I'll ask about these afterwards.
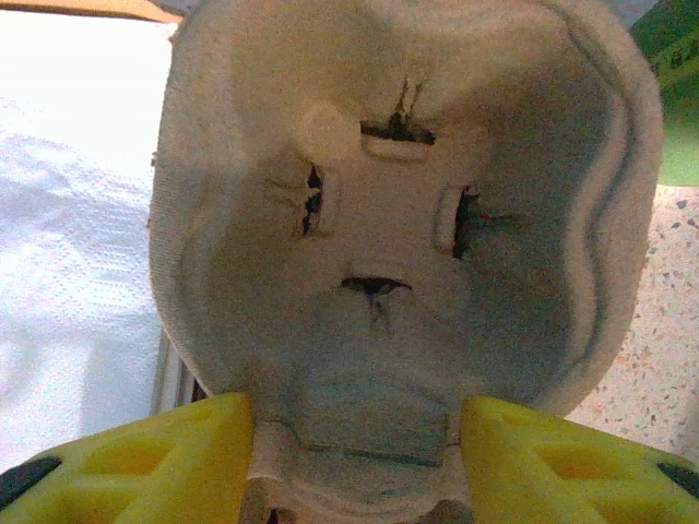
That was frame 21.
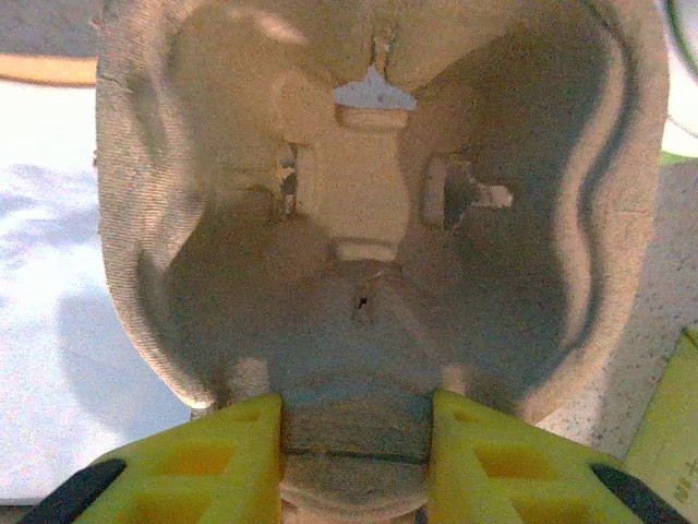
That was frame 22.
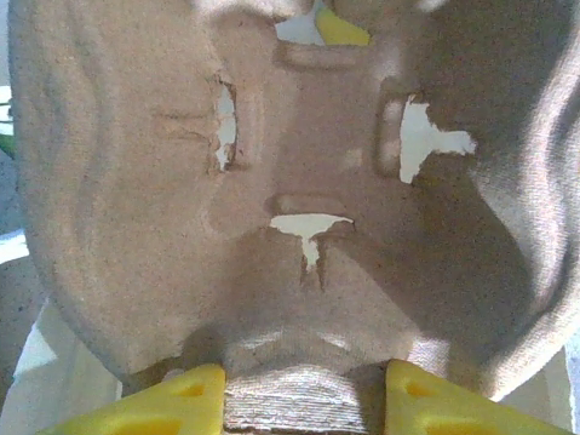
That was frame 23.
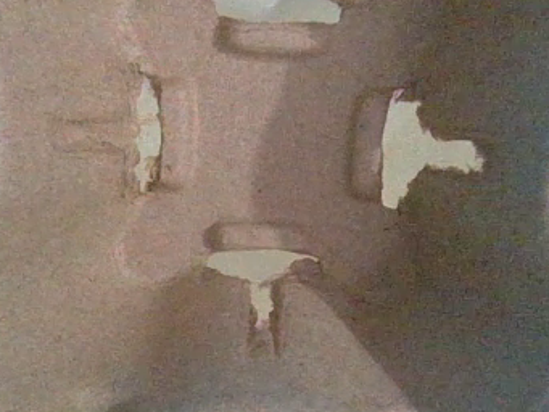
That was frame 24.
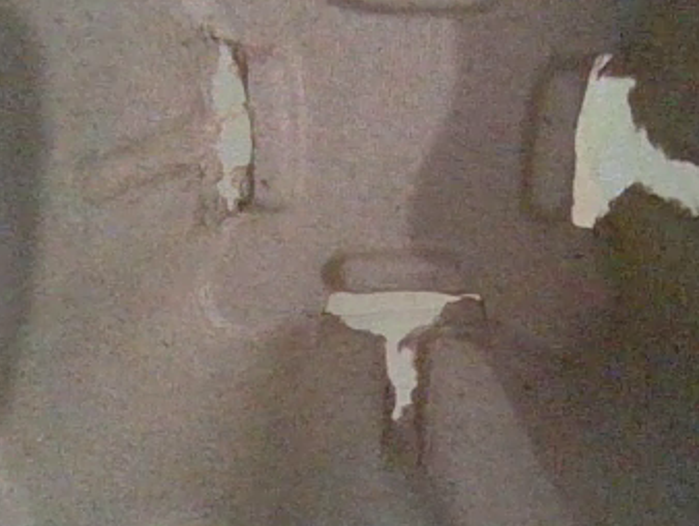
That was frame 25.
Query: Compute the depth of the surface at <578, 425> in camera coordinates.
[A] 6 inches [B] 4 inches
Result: [B] 4 inches
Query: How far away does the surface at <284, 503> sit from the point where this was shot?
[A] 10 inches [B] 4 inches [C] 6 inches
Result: [B] 4 inches
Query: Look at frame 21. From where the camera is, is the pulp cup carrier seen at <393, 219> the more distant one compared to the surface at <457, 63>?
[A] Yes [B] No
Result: [A] Yes
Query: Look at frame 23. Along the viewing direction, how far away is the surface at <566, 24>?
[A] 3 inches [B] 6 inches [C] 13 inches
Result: [A] 3 inches
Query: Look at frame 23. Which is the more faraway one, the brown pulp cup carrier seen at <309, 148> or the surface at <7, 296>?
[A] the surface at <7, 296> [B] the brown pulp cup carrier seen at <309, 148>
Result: [A] the surface at <7, 296>
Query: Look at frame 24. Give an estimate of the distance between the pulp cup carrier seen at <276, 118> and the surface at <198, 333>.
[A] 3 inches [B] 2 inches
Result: [B] 2 inches
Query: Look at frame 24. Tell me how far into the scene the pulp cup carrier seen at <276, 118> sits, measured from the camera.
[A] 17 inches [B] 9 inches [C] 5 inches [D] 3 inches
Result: [C] 5 inches
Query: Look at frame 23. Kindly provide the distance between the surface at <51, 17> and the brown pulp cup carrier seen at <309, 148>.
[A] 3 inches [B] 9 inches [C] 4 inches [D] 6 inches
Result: [A] 3 inches
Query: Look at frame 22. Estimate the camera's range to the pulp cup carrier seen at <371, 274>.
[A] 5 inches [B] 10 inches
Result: [A] 5 inches
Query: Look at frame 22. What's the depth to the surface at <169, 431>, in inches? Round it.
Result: 3 inches.
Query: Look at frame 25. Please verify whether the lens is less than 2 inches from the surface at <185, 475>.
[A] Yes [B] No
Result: [B] No
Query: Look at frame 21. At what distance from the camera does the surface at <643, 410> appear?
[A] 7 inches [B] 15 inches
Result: [A] 7 inches
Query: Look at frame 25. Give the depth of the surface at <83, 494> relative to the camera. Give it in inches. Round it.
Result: 3 inches.
